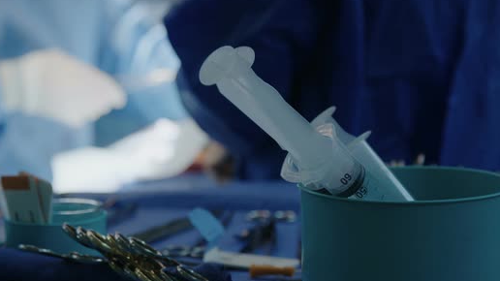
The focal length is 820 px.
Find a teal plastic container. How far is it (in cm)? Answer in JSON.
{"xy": [54, 229], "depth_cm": 82.2}
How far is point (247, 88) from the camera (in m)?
0.627
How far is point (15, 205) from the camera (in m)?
0.833
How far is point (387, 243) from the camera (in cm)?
60.8
